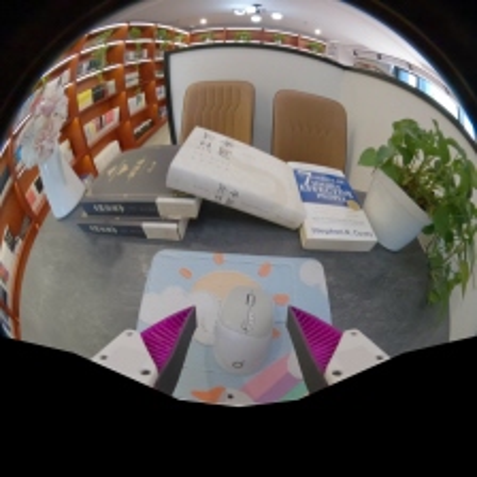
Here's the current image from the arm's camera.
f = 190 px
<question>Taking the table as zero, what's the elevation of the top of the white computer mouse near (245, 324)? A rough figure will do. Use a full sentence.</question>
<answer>The top of the white computer mouse near (245, 324) is 4 centimeters above the table.</answer>
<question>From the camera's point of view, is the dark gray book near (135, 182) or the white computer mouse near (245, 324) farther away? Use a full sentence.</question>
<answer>Of the white computer mouse near (245, 324) and the dark gray book near (135, 182), the camera is farther from the dark gray book.</answer>
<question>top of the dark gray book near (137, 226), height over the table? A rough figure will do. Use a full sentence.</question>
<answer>Measured up from the table, the highest point of the dark gray book near (137, 226) is at 3 centimeters.</answer>
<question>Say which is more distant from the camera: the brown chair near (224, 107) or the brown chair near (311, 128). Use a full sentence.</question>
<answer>Of the brown chair near (224, 107) and the brown chair near (311, 128), the one sitting further away is the brown chair near (224, 107).</answer>
